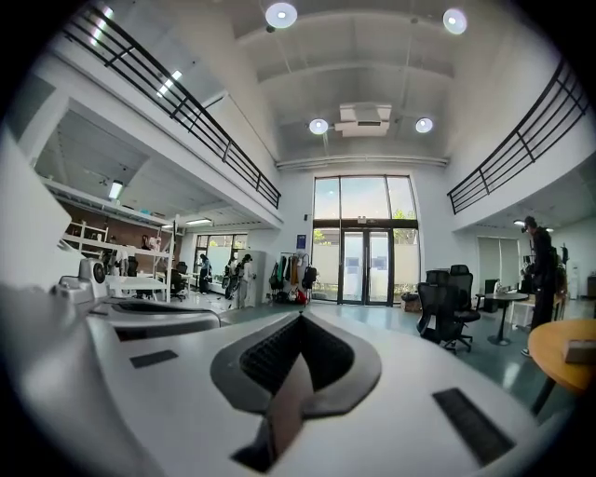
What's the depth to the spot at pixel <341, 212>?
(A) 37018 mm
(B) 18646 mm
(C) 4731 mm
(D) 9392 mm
C
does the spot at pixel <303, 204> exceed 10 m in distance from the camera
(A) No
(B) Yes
A
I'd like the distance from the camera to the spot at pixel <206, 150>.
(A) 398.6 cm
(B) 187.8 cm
B
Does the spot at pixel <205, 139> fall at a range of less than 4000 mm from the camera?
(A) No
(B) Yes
B
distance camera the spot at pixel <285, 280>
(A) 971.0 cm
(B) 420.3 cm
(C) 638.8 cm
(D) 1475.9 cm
B
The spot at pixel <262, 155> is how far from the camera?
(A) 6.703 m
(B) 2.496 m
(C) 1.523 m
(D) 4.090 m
D
